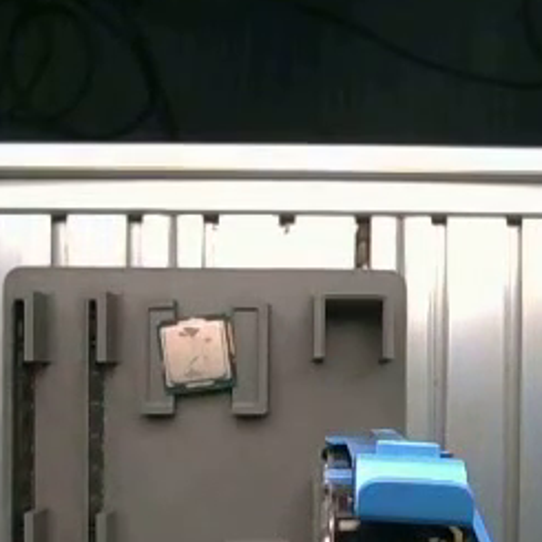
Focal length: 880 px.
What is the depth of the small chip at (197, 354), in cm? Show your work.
Actual size ≈ 3.6 cm
Edge pixels: (163, 358), (234, 351)
Apparent size = √((234 - 163)² + (358 - 351)²) = 71 px
Depth = focal length × actual size / apparent size = 880 × 3.6 / 71 = 44.6 cm
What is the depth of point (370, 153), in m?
0.459
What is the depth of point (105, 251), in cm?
45.8
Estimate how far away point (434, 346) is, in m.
0.465
